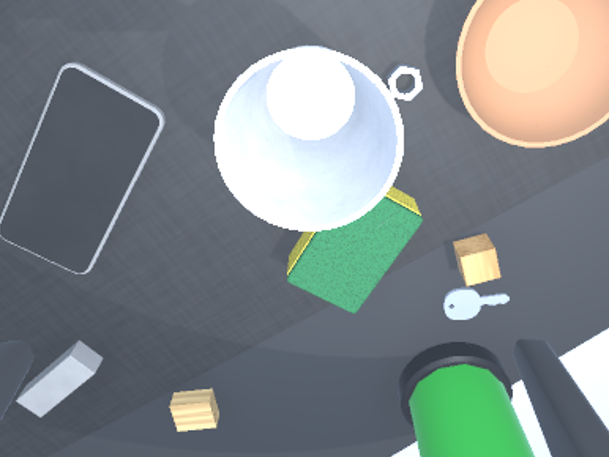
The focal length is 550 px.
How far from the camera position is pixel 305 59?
1.113 ft

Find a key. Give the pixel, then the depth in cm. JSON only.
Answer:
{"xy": [469, 303], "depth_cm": 41.7}

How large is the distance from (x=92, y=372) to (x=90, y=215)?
5.14 inches

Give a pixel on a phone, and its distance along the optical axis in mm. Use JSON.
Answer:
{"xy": [79, 167], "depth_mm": 369}

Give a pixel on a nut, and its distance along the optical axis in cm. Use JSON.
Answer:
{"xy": [412, 89], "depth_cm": 34.3}

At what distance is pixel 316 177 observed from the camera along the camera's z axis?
0.318m

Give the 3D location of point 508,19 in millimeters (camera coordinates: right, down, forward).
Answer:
(122, -125, 327)

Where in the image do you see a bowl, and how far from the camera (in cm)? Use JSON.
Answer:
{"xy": [554, 46], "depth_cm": 33.3}

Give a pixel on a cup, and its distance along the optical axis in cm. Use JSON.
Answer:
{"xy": [308, 139], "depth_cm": 36.2}

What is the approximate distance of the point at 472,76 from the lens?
0.332 metres

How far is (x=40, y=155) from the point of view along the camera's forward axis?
0.365m

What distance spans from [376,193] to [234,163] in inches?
2.83

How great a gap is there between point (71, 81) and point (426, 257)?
0.265m

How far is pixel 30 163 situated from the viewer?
1.207 ft

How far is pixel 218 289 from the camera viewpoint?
418 mm

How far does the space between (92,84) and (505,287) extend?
0.321 m

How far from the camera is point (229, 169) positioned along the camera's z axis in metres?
0.268

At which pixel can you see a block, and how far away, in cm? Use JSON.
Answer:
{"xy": [477, 259], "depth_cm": 37.6}

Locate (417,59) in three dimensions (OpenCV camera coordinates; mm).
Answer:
(70, -105, 342)

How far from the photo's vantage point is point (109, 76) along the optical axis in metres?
0.350
